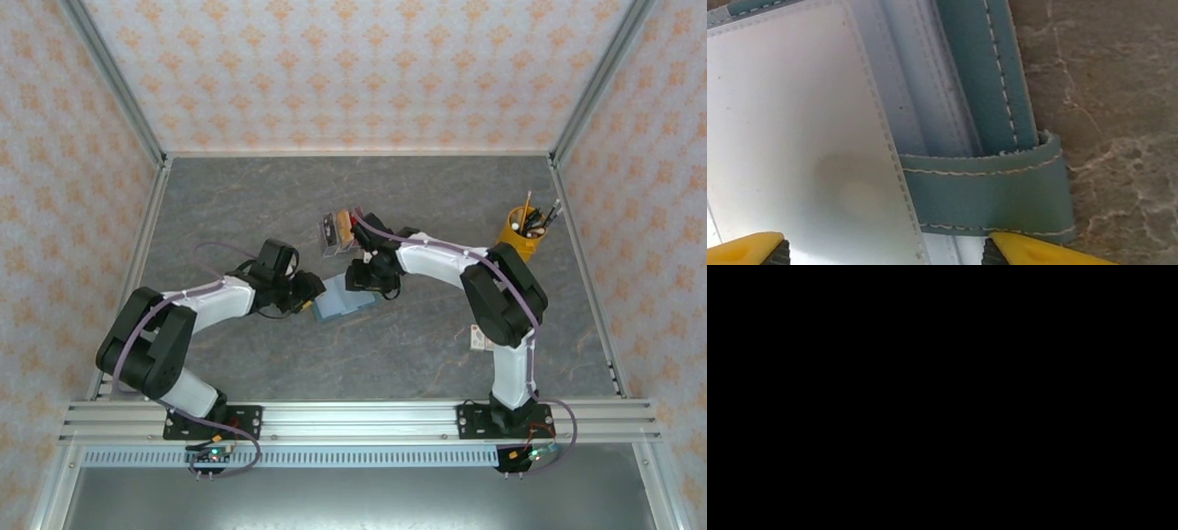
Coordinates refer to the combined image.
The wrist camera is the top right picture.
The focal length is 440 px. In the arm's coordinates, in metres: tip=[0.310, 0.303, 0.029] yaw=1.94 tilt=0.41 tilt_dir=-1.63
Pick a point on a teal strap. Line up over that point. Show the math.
Teal strap: pixel (988, 196)
Where the gripper would land: (886, 251)
Offset right in the image ~ 0.020 m
Offset up in the image ~ 0.017 m
Image right, in the arm's axes = (cos(yaw), sin(yaw)) = (cos(1.94), sin(1.94)) = (-0.361, 0.933)
Image up, in the arm's axes = (-sin(yaw), cos(yaw)) = (-0.933, -0.361)
Move = offset right * image right + offset up * image up = 0.020 * (-0.361, 0.933) + 0.017 * (-0.933, -0.361) = (-0.023, 0.013) m
New position = tip + move = (0.310, 0.303) + (-0.023, 0.013) = (0.287, 0.316) m
Length of the move = sqrt((-0.023)**2 + 0.013**2) = 0.026 m
Lined up before moving (within 0.02 m)? 0.026 >= 0.02, so no
